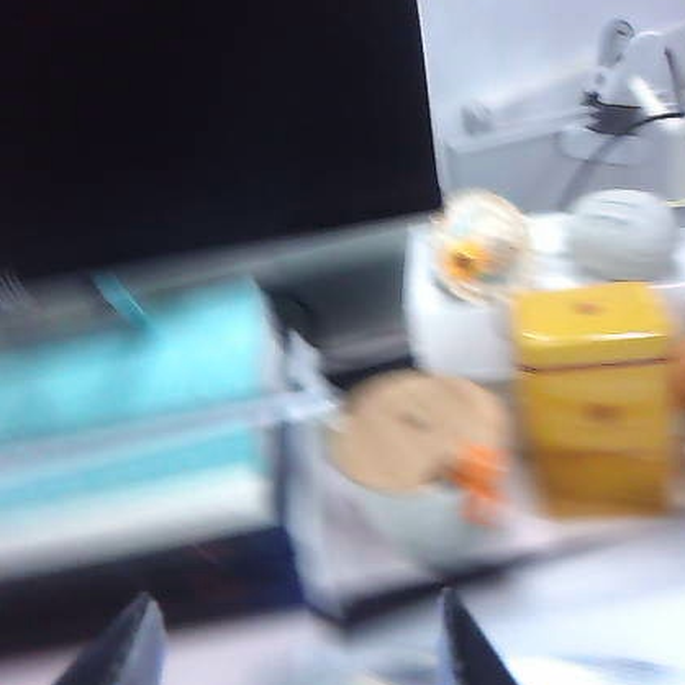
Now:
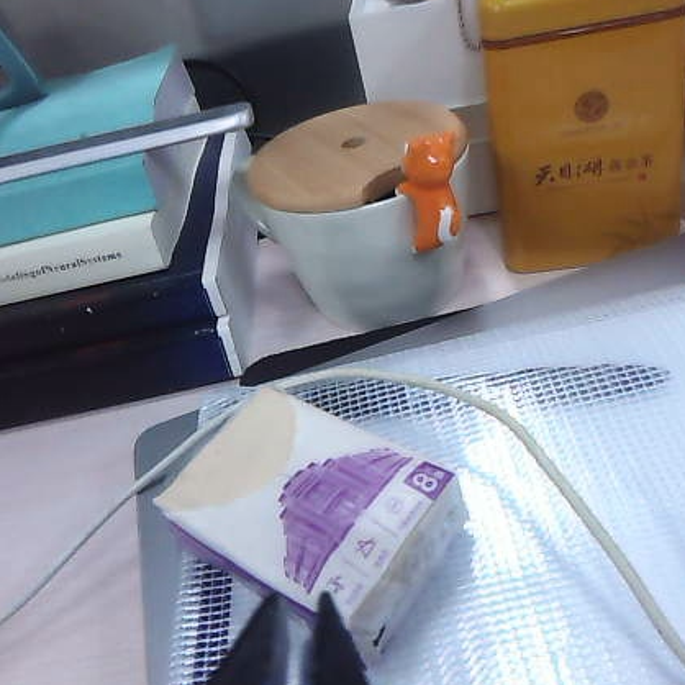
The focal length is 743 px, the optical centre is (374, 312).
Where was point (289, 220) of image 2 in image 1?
[364, 493]
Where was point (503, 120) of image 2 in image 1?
[531, 415]
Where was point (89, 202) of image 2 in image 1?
[205, 461]
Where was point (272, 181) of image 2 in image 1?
[350, 454]
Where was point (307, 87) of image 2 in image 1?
[360, 307]
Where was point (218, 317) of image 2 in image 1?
[301, 557]
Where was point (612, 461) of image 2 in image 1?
out of view
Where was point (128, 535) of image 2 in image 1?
out of view
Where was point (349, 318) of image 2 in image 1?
[403, 558]
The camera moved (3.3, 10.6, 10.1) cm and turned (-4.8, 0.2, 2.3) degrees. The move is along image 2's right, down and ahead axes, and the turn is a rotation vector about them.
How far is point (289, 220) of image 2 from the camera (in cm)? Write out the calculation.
Same point in image 1: (364, 493)
Lens distortion: small
With the camera's turn undone = (364, 493) rotated by (4.8, -0.2, -2.3) degrees = (368, 429)
Parallax in y = 429 - 220 = 209 px
Pixels from centre = 429 - 312 = 117 px
Depth = (focal length · move down - pixels from centre · move ahead) / parallax = (743 · 10.6 - 117 · 10.1) / 209 = (7875.8 - 1181.7) / 209 = 6694.1 / 209 = 32.0 cm
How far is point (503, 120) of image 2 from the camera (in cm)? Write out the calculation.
Same point in image 1: (531, 415)
Lens distortion: small
With the camera's turn undone = (531, 415) rotated by (4.8, -0.2, -2.3) degrees = (530, 346)
Parallax in y = 346 - 120 = 226 px
Pixels from centre = 346 - 312 = 34 px
Depth = (focal length · move down - pixels from centre · move ahead) / parallax = (743 · 10.6 - 34 · 10.1) / 226 = (7875.8 - 343.4) / 226 = 7532.4 / 226 = 33.3 cm
